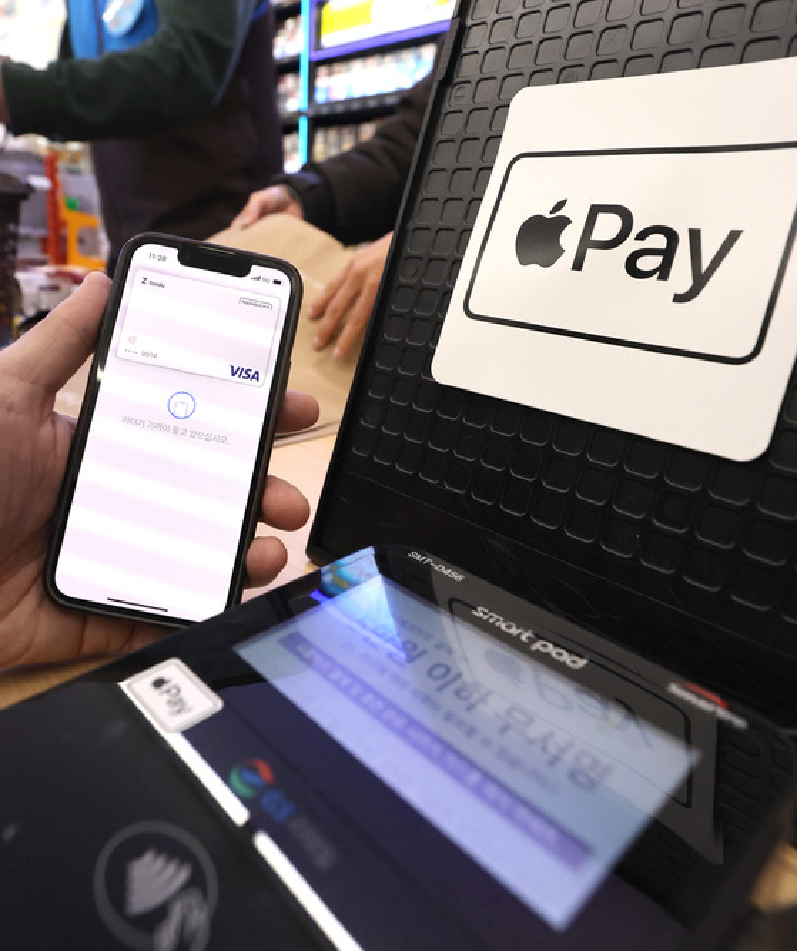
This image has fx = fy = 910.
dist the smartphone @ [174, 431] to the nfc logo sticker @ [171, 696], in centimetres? The smartphone @ [174, 431] and the nfc logo sticker @ [171, 696] are 12.3 centimetres apart.
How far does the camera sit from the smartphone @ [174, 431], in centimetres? The smartphone @ [174, 431] is at a depth of 34.4 centimetres.
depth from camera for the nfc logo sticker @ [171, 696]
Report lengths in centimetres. The nfc logo sticker @ [171, 696] has a depth from the camera of 25.2 centimetres.
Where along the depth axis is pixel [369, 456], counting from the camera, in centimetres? From where the picture was taken, pixel [369, 456] is about 34.6 centimetres away.
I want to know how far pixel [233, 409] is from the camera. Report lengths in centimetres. The distance from the camera to pixel [233, 409] is 34.9 centimetres.
